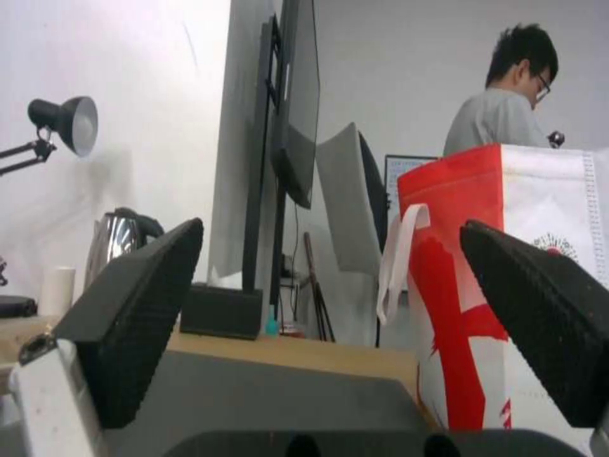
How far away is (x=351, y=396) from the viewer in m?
0.54

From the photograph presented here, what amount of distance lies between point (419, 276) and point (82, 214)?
104.3 cm

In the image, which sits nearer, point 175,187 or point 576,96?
point 175,187

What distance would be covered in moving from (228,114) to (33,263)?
71.9 cm

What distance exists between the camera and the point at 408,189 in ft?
1.37

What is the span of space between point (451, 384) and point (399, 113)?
118.98 inches

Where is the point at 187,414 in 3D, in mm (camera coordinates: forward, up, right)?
(415, -190, -164)

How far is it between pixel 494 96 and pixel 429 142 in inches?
80.48

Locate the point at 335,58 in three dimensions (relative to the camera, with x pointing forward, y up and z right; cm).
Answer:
(324.7, 133.9, 28.8)

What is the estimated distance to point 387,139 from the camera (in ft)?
10.15

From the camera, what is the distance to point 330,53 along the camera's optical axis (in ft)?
10.69

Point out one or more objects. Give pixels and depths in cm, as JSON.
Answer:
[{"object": "bag", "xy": [458, 279], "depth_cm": 34.3}]

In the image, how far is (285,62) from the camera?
90.5 centimetres

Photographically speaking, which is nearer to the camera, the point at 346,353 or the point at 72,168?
the point at 346,353

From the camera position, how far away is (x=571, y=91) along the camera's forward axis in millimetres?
2901

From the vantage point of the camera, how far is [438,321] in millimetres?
366

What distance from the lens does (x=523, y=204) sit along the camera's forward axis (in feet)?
1.06

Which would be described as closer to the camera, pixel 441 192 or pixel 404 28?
pixel 441 192
